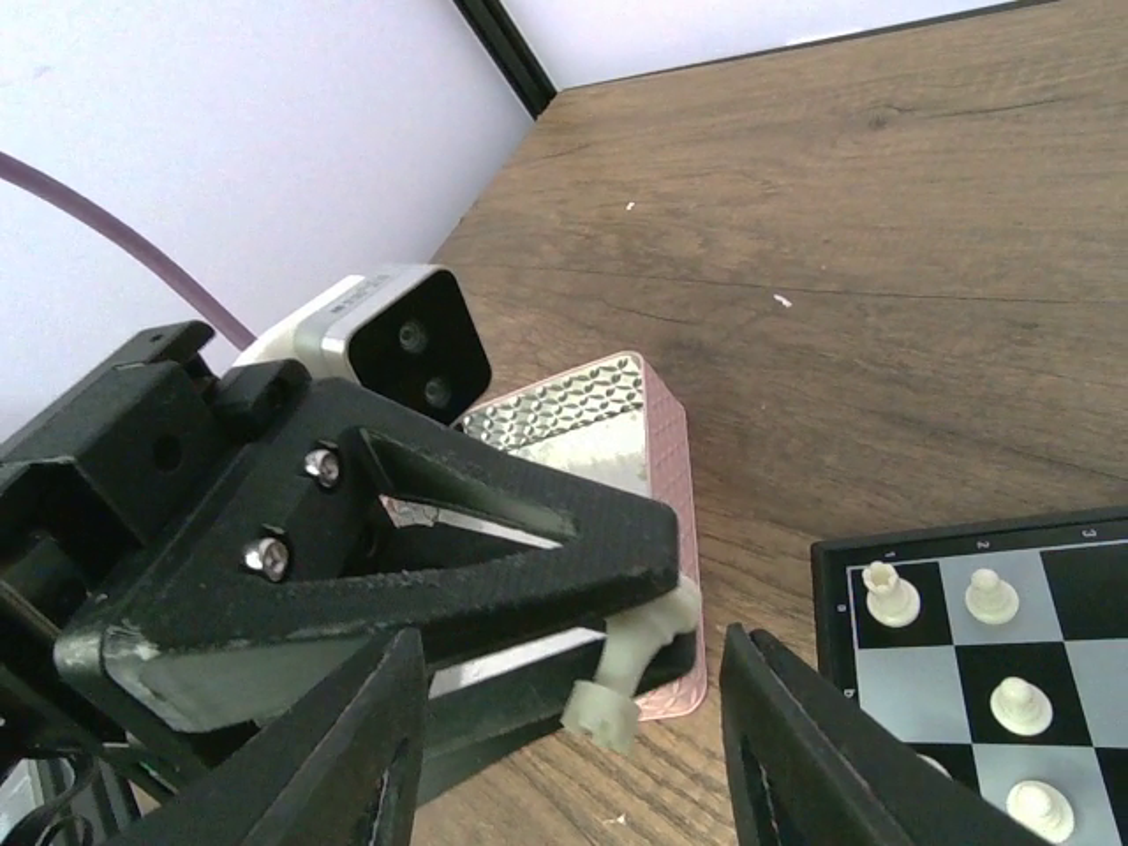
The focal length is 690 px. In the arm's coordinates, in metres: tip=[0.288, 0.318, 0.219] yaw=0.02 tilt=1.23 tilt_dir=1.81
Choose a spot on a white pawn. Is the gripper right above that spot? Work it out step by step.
White pawn: at (890, 600)
Spot straight below the gripper: (623, 704)
Error right in the picture ≈ 0.030 m
Error up in the picture ≈ 0.078 m
Picture right, in the arm's axes = (cos(yaw), sin(yaw)) = (cos(0.02), sin(0.02)) = (1.000, 0.020)
Picture up, in the arm's axes = (-sin(yaw), cos(yaw)) = (-0.020, 1.000)
Move = error right × picture right + error up × picture up = 0.030 × (1.000, 0.020) + 0.078 × (-0.020, 1.000) = (0.028, 0.079) m
New position = tip + move = (0.288, 0.318) + (0.028, 0.079) = (0.316, 0.397) m
Distance to move = √(0.028² + 0.079²) = 0.084 m
Lined up (within 0.02 m)? 0.084 ≥ 0.02, so no
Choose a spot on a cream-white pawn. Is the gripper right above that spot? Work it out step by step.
Cream-white pawn: at (1019, 705)
Spot straight below the gripper: (623, 704)
Error right in the picture ≈ 0.055 m
Error up in the picture ≈ 0.038 m
Picture right, in the arm's axes = (cos(yaw), sin(yaw)) = (cos(0.02), sin(0.02)) = (1.000, 0.020)
Picture up, in the arm's axes = (-sin(yaw), cos(yaw)) = (-0.020, 1.000)
Move = error right × picture right + error up × picture up = 0.055 × (1.000, 0.020) + 0.038 × (-0.020, 1.000) = (0.054, 0.039) m
New position = tip + move = (0.288, 0.318) + (0.054, 0.039) = (0.342, 0.357) m
Distance to move = √(0.054² + 0.039²) = 0.067 m
Lined up (within 0.02 m)? 0.067 ≥ 0.02, so no
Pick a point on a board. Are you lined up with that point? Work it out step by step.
Board: at (922, 677)
Spot straight below the gripper: (623, 704)
Error right in the picture ≈ 0.030 m
Error up in the picture ≈ 0.054 m
Picture right, in the arm's axes = (cos(yaw), sin(yaw)) = (cos(0.02), sin(0.02)) = (1.000, 0.020)
Picture up, in the arm's axes = (-sin(yaw), cos(yaw)) = (-0.020, 1.000)
Move = error right × picture right + error up × picture up = 0.030 × (1.000, 0.020) + 0.054 × (-0.020, 1.000) = (0.029, 0.055) m
New position = tip + move = (0.288, 0.318) + (0.029, 0.055) = (0.317, 0.373) m
Distance to move = √(0.029² + 0.055²) = 0.062 m
Lined up (within 0.02 m)? 0.062 ≥ 0.02, so no
